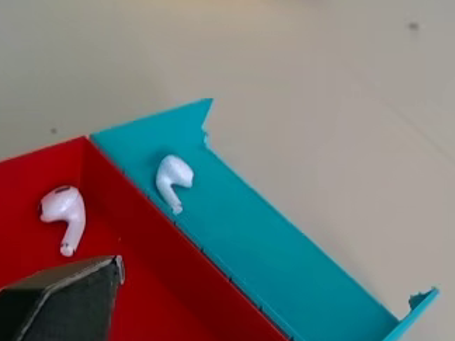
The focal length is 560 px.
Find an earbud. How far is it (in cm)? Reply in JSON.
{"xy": [173, 171], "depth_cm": 28.4}
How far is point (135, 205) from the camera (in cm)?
24.0
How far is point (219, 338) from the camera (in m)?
0.24
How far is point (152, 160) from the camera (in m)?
0.28
